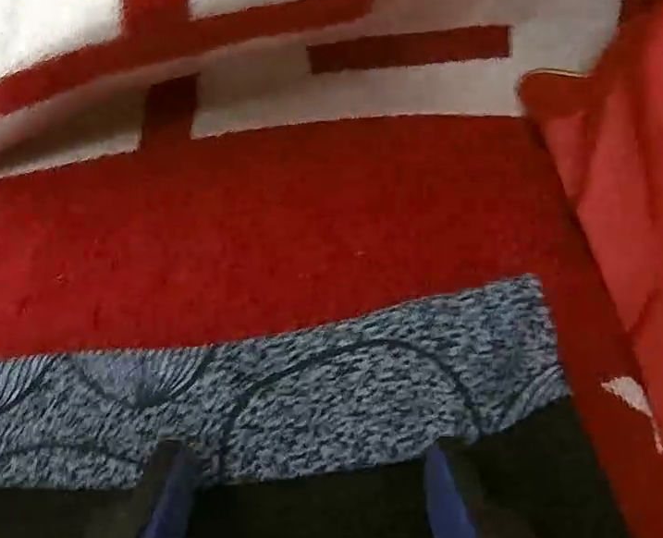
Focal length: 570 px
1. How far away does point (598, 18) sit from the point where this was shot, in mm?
190
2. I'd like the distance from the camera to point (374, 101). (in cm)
20.2
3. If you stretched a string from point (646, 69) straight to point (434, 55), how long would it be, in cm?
8.8
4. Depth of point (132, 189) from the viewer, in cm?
18.1
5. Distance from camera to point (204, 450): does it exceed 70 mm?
Yes
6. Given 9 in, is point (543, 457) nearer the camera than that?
Yes
